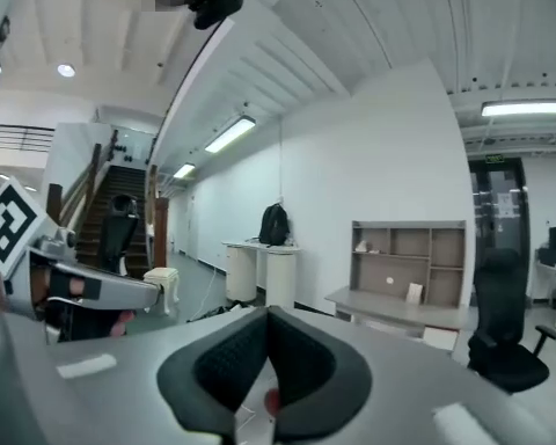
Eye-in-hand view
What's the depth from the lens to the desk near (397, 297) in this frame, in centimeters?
The depth is 120.4 cm.
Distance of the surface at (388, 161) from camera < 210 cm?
yes
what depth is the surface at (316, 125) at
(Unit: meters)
Looks like 1.912 m.
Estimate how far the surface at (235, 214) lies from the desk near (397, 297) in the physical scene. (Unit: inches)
Around 103.3 in.
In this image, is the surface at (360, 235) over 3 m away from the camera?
no
